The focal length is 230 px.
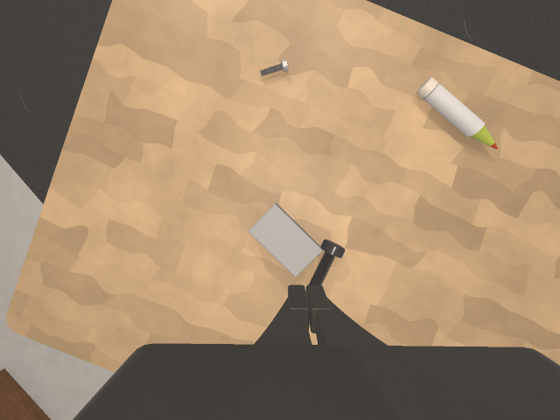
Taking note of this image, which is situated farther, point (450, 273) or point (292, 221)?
point (450, 273)

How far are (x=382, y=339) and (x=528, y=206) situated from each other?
19.9 centimetres

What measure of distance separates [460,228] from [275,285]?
0.197 m

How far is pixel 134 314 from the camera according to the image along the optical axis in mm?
247

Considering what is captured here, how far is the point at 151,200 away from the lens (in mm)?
239

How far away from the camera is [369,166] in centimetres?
23.4

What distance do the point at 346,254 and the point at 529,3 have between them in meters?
0.296

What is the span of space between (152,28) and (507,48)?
345 mm

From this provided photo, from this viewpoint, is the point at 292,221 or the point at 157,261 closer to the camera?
the point at 292,221

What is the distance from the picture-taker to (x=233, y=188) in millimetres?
237

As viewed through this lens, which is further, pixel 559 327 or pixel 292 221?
pixel 559 327

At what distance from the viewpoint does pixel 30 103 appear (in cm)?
23.5

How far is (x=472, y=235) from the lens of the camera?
0.237m

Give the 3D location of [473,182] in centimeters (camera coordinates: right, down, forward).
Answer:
(19.4, -2.8, 23.3)

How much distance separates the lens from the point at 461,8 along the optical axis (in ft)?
0.732

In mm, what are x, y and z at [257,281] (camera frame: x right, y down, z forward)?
(-23, 74, 243)

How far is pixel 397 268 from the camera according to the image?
0.240 metres

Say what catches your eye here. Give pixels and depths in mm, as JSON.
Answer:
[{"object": "block", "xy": [285, 240], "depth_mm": 209}, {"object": "bolt", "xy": [326, 261], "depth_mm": 224}, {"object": "marker", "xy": [455, 111], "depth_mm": 214}]
